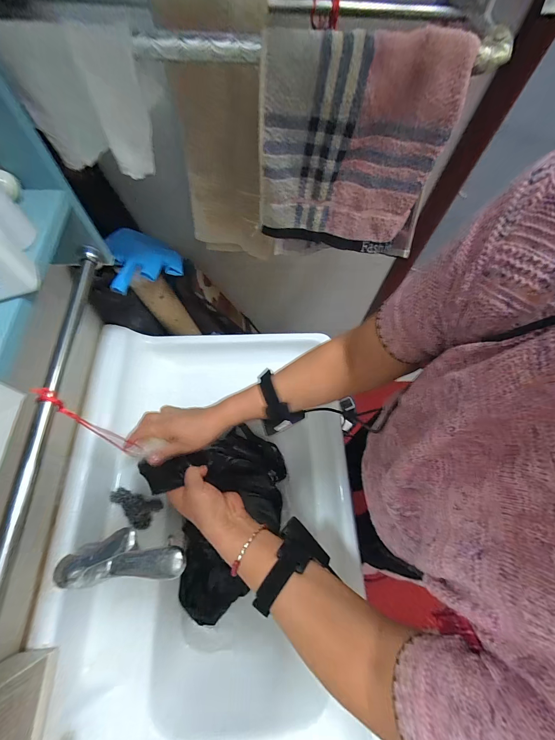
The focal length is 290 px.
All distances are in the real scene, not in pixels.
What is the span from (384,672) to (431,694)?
64 mm

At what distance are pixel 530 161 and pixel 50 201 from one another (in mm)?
1018

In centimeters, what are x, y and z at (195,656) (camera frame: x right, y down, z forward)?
(-14.3, 49.6, 49.9)

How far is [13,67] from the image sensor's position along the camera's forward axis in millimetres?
253

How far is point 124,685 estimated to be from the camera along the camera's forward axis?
431 millimetres

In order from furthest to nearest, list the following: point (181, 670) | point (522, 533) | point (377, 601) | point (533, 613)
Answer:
point (377, 601) > point (181, 670) > point (522, 533) > point (533, 613)

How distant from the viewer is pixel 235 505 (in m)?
0.380

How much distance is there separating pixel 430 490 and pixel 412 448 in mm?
41

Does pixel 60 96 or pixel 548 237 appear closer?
pixel 548 237

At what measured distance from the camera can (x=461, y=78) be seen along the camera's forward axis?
0.272 meters

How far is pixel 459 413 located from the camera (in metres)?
0.215

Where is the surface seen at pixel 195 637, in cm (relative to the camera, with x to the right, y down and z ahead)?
(-14.8, 48.4, 52.2)

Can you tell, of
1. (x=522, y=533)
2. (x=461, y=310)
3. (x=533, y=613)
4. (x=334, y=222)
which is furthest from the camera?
(x=334, y=222)

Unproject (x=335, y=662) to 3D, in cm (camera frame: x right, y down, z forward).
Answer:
(5.4, 27.2, 26.8)

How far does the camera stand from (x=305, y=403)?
0.405 m

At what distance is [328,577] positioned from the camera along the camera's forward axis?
1.070ft

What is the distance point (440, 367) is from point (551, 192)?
0.133 m

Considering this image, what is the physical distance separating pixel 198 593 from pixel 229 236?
0.671m

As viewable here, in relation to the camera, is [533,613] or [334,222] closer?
[533,613]

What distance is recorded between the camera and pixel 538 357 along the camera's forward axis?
170 mm

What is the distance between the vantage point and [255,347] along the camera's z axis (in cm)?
63.6

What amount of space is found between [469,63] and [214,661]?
2.854ft

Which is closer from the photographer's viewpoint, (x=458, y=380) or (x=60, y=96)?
(x=458, y=380)
